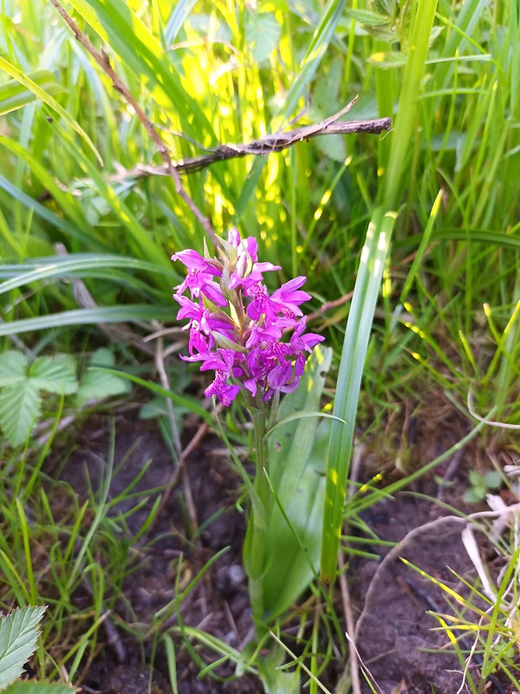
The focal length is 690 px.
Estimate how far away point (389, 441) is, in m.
0.348
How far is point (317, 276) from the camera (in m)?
0.376
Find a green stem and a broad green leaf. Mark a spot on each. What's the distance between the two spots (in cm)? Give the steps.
Green stem: pixel (258, 521), depth ≈ 27.1 cm
Broad green leaf: pixel (296, 491), depth ≈ 30.0 cm
Difference in the image plane ≈ 1.8 cm
Depth difference = 30.0 − 27.1 = 2.9 cm
Distance = √(difference in the image plane² + depth difference²) = √(1.8² + 2.9²) = 3.4 cm
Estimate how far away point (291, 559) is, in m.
0.299
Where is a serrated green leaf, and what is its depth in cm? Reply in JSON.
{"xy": [101, 385], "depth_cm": 34.0}
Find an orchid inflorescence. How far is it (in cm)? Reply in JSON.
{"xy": [243, 322], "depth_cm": 24.3}
